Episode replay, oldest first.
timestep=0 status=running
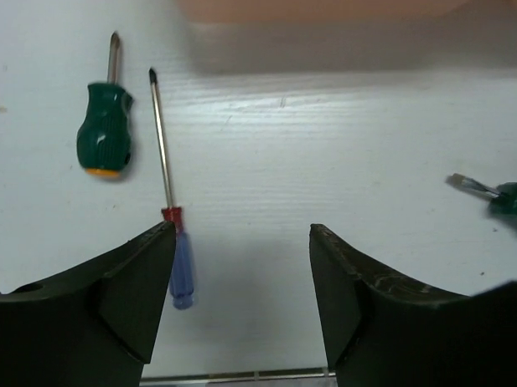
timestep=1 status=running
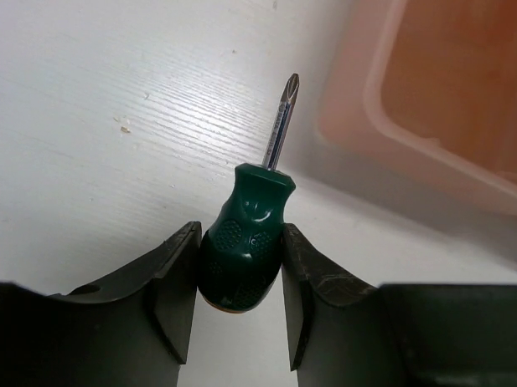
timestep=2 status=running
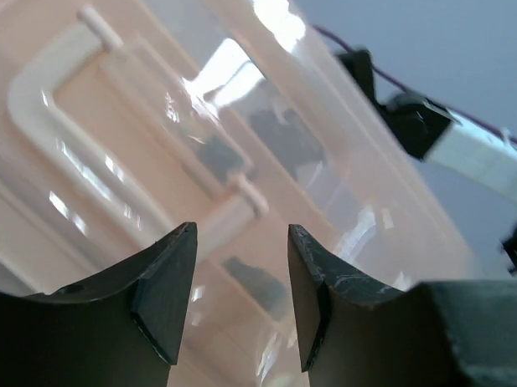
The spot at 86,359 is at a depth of 0.059 meters.
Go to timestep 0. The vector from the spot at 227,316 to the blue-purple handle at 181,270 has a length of 0.052 meters.
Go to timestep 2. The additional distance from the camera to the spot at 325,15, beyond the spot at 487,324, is 0.523 meters.
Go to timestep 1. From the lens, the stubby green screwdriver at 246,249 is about 0.125 meters away.
